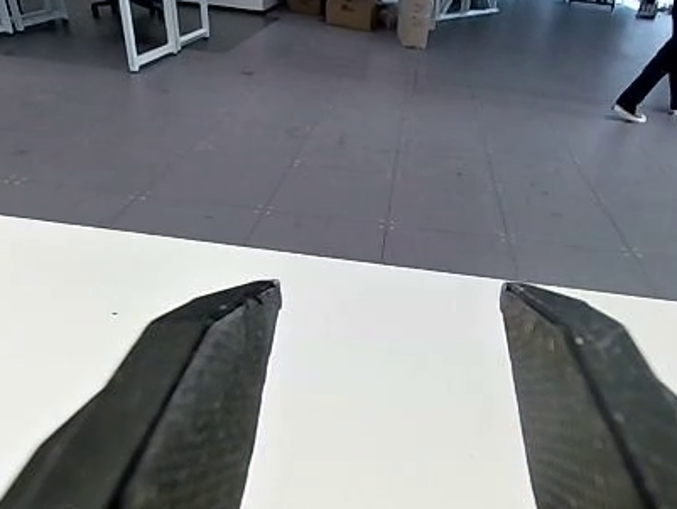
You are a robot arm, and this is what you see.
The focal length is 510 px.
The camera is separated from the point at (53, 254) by 48 centimeters.
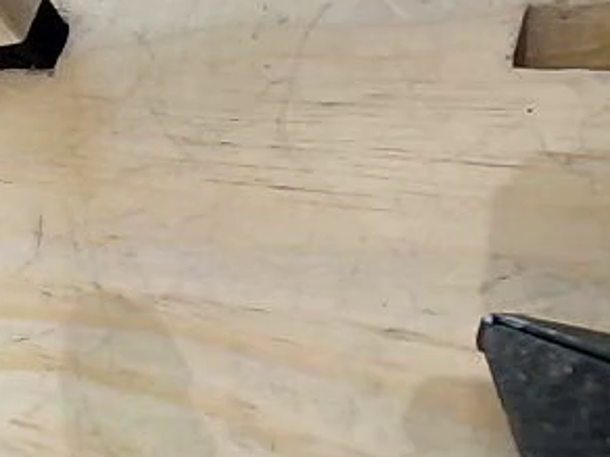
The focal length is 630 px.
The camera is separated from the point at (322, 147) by 14 centimeters.
